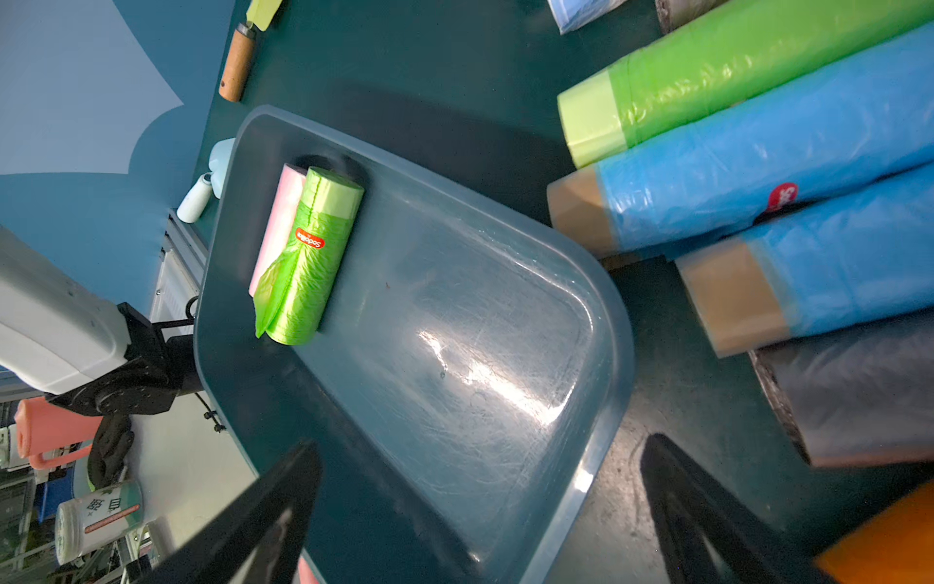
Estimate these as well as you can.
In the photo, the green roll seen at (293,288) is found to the left of the gripper.
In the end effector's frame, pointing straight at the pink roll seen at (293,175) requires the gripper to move up.
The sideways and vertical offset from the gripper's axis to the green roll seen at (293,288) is 155 millimeters to the left and 46 millimeters down.
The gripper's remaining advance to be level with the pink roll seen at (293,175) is 241 millimeters.
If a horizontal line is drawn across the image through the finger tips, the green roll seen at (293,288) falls above it.
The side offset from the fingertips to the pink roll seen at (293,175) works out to 163 millimeters to the left.
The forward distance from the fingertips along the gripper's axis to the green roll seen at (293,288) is 187 millimeters.
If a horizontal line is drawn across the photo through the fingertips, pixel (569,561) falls below it.
